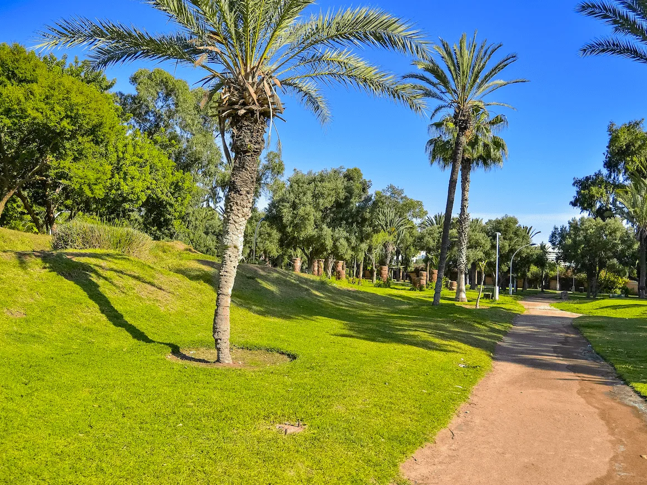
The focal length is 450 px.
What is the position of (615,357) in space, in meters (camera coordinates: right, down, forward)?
(6.87, 2.70, 10.40)

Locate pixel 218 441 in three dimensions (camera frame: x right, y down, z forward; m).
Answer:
(-1.02, 1.94, 4.41)

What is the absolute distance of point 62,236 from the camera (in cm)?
1402

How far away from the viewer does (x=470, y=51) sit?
69.9 feet

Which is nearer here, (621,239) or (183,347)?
(183,347)

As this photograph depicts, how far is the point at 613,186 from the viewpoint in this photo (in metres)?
47.0

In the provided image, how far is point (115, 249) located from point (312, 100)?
7.92m

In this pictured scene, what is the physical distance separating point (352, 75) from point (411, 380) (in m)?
6.15

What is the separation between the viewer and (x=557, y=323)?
18855 mm

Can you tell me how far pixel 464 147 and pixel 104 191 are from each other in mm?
18639

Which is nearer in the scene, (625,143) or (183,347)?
(183,347)

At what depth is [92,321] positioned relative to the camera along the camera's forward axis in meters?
8.84

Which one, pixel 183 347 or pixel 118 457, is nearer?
pixel 118 457

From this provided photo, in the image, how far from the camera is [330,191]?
45718 mm

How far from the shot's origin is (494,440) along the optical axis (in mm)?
5178

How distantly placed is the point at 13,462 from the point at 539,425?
18.5 ft

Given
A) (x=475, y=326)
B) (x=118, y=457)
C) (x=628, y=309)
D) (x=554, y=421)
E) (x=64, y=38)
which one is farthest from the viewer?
(x=628, y=309)

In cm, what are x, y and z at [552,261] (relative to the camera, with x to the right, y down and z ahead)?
(3524, 294, 6811)

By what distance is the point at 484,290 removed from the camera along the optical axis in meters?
47.2

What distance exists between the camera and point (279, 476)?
389cm

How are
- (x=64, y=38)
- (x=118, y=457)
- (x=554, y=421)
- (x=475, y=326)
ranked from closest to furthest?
(x=118, y=457), (x=554, y=421), (x=64, y=38), (x=475, y=326)

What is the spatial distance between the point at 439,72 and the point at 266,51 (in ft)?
49.1

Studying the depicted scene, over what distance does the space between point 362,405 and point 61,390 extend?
3.61m
